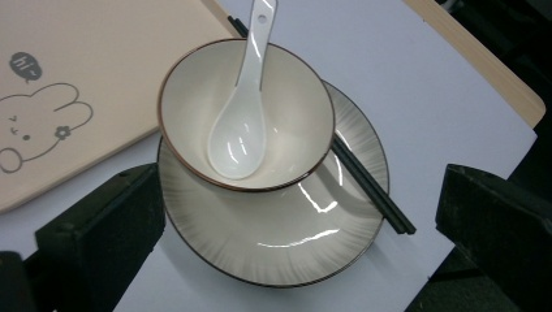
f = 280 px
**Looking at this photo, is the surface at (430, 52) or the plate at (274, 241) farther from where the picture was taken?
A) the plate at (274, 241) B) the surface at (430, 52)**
B

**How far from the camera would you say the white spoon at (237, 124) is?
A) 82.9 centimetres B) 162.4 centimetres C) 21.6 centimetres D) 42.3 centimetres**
C

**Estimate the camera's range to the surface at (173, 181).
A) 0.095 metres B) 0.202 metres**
B

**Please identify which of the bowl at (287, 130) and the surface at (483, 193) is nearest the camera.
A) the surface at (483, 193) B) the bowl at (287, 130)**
A

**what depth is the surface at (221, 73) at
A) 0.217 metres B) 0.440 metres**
A

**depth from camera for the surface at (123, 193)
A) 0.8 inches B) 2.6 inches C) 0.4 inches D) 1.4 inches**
B

